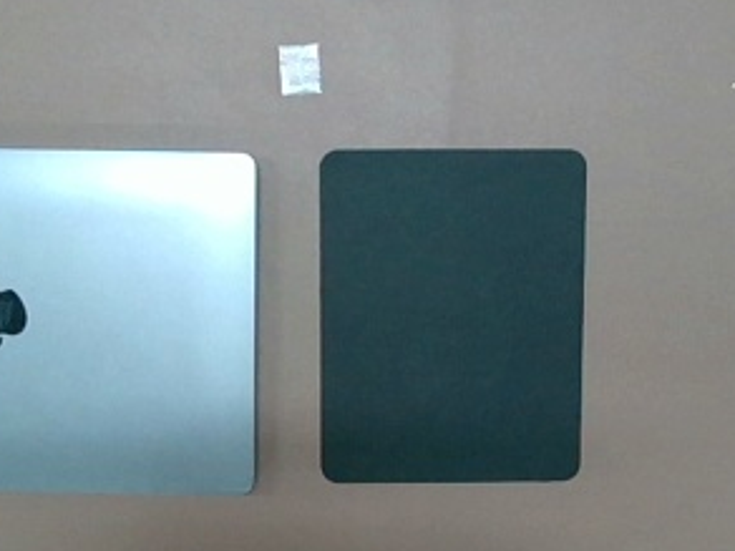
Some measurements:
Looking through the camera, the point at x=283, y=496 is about 610 mm away.
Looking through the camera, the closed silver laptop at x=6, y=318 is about 584 mm away.
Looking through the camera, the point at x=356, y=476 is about 611 mm away.
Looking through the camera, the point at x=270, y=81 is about 592 mm away.
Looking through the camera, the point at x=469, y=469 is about 614 mm away.
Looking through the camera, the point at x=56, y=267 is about 583 mm away.
